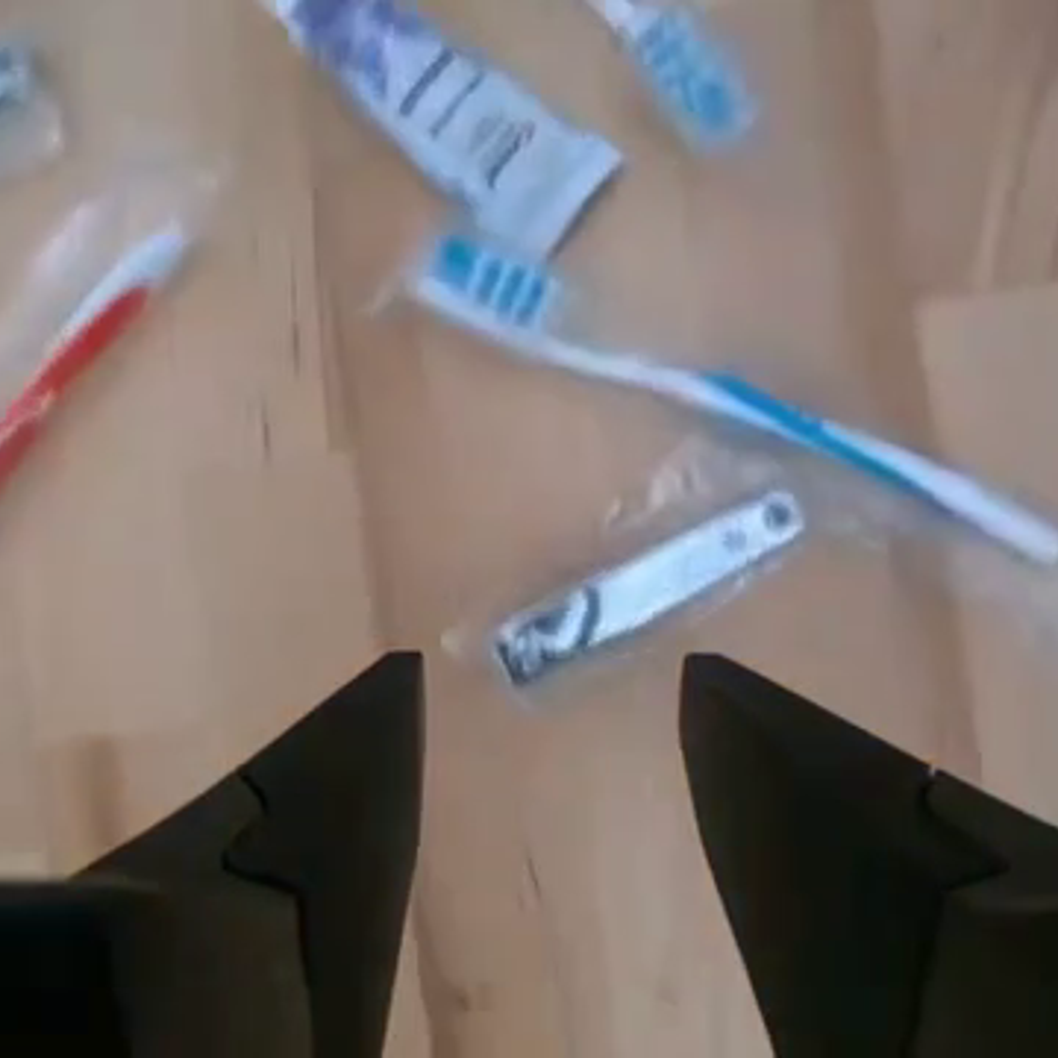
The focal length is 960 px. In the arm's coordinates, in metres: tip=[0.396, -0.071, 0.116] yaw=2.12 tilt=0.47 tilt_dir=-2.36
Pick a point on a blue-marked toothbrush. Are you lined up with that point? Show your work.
Blue-marked toothbrush: pixel (495, 292)
Where the gripper would land: (574, 668)
Offset right in the picture ≈ -0.018 m
Offset up in the picture ≈ 0.088 m
Picture right, in the arm's axes = (cos(yaw), sin(yaw)) = (cos(2.12), sin(2.12)) = (-0.522, 0.853)
Picture up, in the arm's axes = (-sin(yaw), cos(yaw)) = (-0.853, -0.522)
Move = offset right × picture right + offset up × picture up = -0.018 × (-0.522, 0.853) + 0.088 × (-0.853, -0.522) = (-0.066, -0.061) m
Goal = tip + move = (0.396, -0.071) + (-0.066, -0.061) = (0.330, -0.132) m
Distance to move = √((-0.066)² + (-0.061)²) = 0.090 m
Lined up (within 0.02 m)? 0.090 ≥ 0.02, so no
